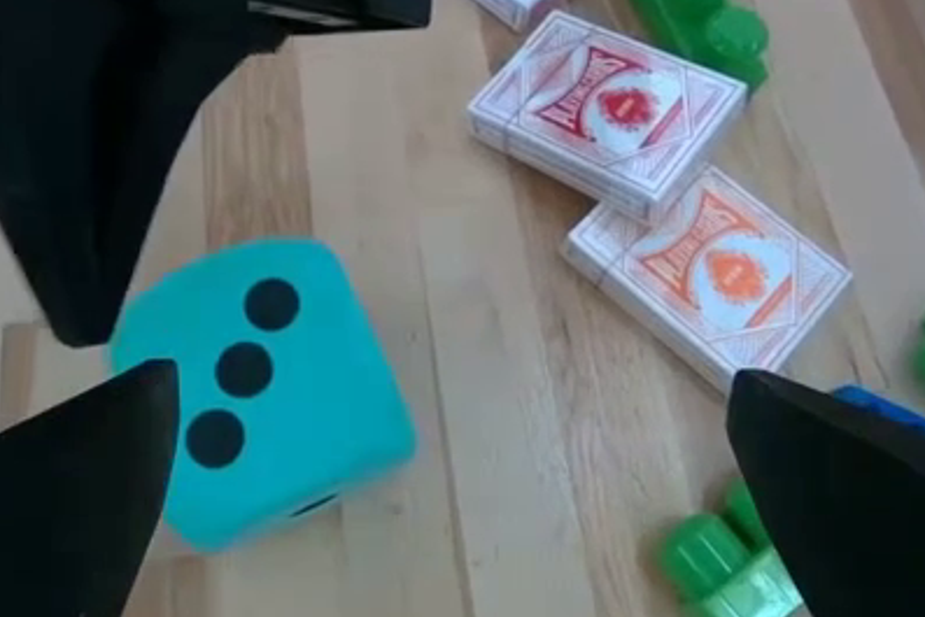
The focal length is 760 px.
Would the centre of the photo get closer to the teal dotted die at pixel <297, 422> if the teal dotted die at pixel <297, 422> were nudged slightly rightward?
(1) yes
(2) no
(1)
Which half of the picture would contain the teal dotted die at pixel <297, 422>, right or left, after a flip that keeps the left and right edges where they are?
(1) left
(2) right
(1)
